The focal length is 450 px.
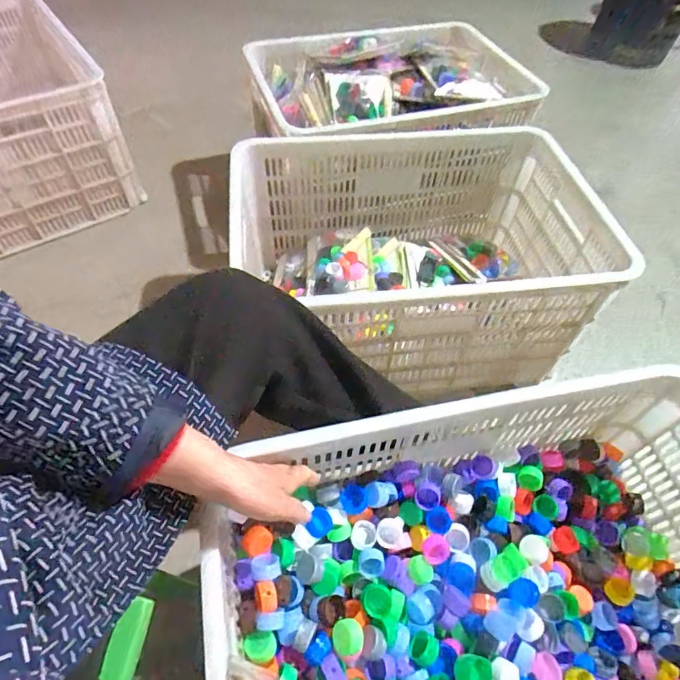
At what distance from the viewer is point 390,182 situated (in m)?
0.910

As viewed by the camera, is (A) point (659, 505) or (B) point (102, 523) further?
(A) point (659, 505)

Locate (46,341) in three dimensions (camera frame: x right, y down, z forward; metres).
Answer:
(-0.206, 0.001, 0.318)

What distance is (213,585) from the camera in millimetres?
415

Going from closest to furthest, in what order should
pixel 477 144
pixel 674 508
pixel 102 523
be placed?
pixel 102 523
pixel 674 508
pixel 477 144

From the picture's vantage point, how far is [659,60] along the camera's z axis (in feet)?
5.774

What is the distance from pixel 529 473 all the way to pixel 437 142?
0.621 m

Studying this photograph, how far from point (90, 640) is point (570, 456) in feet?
2.081

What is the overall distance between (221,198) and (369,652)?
3.503 feet

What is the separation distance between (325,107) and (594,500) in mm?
844

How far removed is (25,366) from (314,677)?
41.2 centimetres

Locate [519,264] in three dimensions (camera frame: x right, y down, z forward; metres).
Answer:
(0.360, -0.151, 0.907)

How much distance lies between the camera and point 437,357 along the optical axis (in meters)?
0.792

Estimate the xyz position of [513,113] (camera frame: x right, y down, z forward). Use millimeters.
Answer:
(372, -486, 973)

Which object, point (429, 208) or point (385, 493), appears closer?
point (385, 493)

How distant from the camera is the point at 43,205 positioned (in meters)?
1.042

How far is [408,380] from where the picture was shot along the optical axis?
32.56 inches

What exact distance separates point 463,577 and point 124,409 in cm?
45.6

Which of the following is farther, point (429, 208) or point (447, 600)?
point (429, 208)

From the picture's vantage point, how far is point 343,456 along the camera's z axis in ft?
1.815

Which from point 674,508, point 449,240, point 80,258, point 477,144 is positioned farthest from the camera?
point 80,258

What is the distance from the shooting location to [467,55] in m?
1.014

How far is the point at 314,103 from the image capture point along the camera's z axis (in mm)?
935
